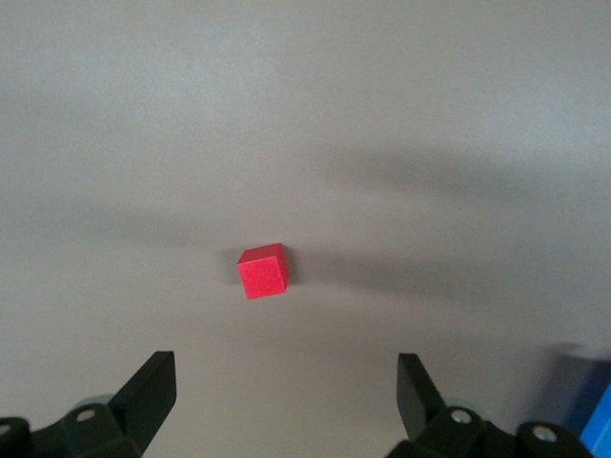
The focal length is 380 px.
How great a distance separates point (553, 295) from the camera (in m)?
0.336

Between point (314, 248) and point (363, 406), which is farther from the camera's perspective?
point (363, 406)

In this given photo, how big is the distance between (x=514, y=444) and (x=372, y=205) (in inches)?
9.48

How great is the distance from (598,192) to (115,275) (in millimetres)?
436

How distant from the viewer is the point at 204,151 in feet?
1.059

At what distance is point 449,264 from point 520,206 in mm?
77

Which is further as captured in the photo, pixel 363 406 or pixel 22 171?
pixel 363 406

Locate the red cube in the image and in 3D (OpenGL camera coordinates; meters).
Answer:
(262,271), at (-0.035, -0.035, -0.312)

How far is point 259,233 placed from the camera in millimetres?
339

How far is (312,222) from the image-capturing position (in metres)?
0.333

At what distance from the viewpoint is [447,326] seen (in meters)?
0.351

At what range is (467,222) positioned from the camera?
1.063ft

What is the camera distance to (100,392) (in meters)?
0.396

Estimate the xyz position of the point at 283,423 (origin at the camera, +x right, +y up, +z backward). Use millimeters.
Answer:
(-23, -204, -391)

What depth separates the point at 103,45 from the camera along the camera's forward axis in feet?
1.004

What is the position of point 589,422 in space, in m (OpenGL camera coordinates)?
(0.259, -0.176, -0.336)

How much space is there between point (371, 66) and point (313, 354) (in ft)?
0.866

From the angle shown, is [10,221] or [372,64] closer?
[372,64]
